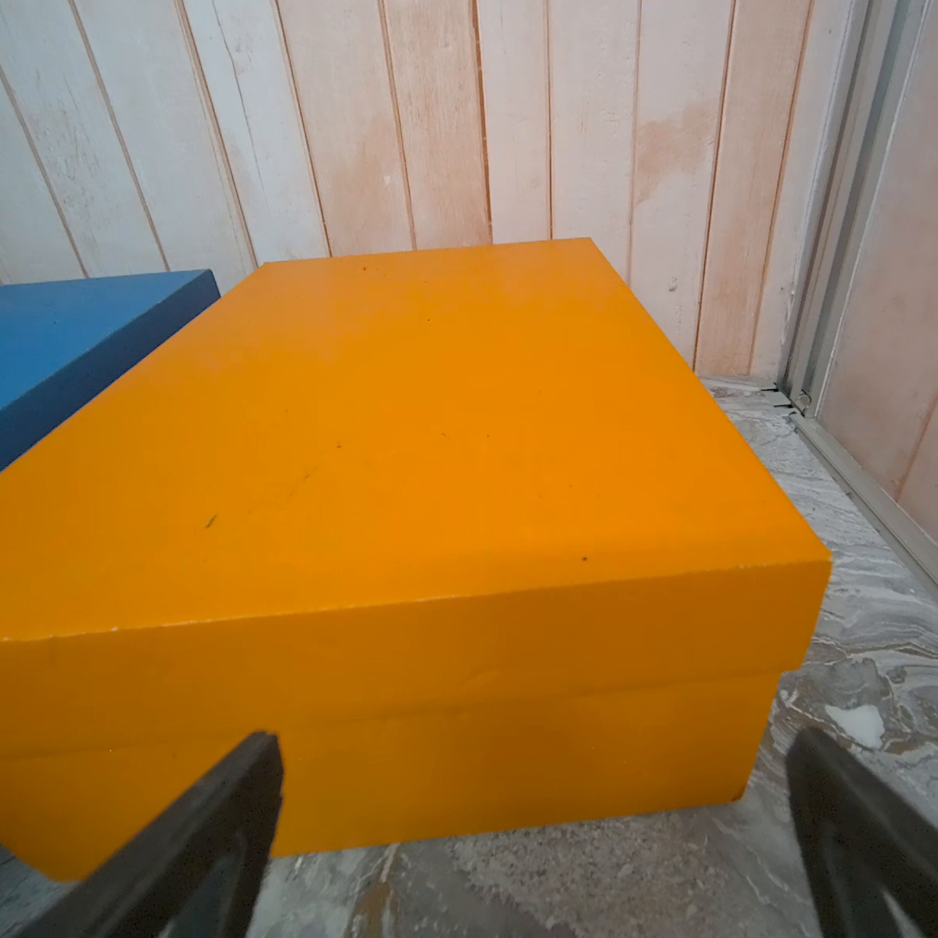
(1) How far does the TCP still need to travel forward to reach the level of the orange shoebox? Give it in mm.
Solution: About 64 millimetres
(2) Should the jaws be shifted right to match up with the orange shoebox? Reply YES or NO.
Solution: NO
